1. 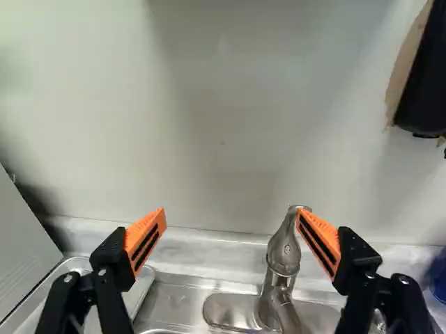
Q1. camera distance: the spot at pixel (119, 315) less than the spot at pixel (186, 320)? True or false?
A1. True.

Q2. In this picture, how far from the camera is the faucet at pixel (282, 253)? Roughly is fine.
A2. 23 cm.

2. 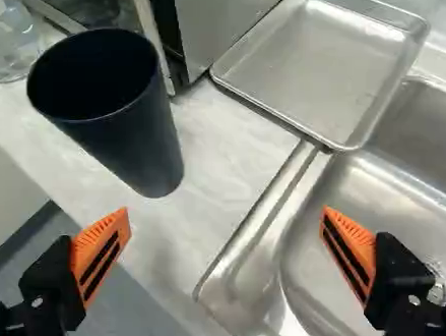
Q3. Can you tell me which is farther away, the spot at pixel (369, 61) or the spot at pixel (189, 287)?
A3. The spot at pixel (369, 61).

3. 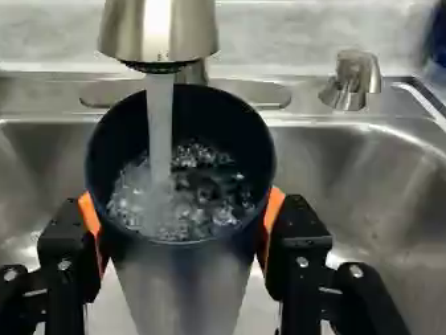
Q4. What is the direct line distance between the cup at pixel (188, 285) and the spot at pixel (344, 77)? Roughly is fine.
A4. 34 cm.

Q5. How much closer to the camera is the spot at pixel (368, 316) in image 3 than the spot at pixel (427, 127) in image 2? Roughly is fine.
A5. 31 cm.

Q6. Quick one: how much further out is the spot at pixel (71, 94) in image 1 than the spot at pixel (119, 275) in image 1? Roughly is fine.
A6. 16 cm.

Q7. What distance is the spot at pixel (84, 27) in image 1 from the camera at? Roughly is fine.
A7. 22 cm.

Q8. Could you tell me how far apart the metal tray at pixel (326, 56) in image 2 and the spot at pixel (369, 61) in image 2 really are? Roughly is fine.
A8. 7 cm.

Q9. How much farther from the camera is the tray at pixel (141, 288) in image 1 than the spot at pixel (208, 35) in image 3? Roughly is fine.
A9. 23 cm.

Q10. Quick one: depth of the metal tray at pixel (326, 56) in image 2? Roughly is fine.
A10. 40 cm.

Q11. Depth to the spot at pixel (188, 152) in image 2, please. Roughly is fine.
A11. 33 cm.

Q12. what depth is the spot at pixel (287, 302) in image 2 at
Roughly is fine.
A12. 26 cm.

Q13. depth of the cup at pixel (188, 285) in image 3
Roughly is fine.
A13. 12 cm.

